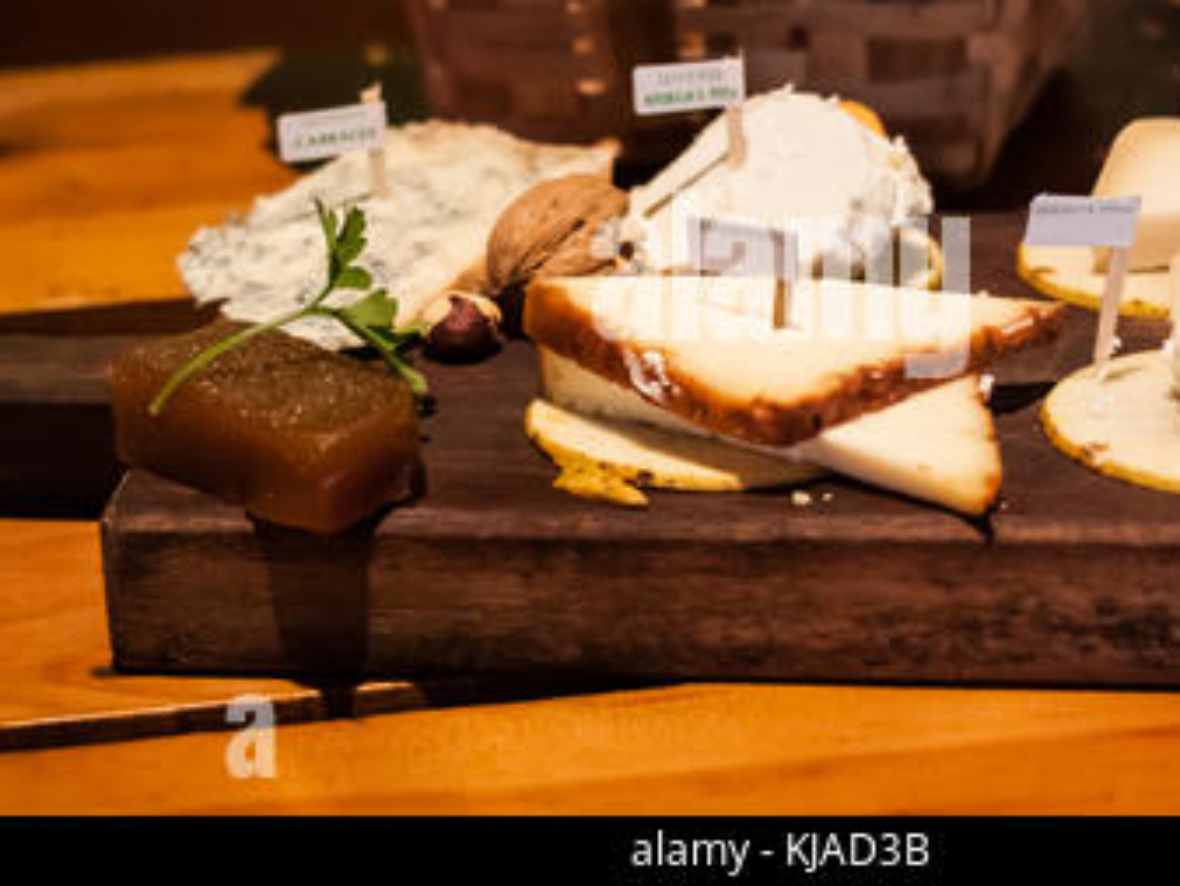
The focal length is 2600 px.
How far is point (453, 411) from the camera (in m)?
0.592
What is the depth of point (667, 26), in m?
0.696
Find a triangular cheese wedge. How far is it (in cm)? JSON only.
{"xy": [772, 362], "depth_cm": 56.1}
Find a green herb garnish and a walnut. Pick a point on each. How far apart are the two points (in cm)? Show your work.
Green herb garnish: pixel (348, 316), depth: about 58.9 cm
Walnut: pixel (551, 232), depth: about 63.3 cm
Difference across the image: about 4.7 cm
Depth difference = 63.3 - 58.9 = 4.4 cm
Straight-line distance = sqrt(difference across the image^2 + depth difference^2) = sqrt(4.7^2 + 4.4^2) = 6.4 cm
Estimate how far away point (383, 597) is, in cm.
55.3
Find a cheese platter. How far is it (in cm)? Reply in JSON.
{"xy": [786, 488], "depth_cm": 55.5}
